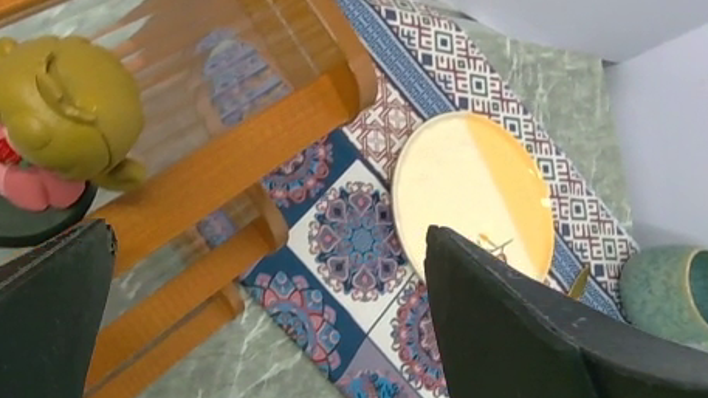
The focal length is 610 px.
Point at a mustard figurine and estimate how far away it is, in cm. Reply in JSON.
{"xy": [65, 99], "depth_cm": 13.6}
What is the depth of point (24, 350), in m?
0.101
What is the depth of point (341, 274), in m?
0.541
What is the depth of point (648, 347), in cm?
7.7
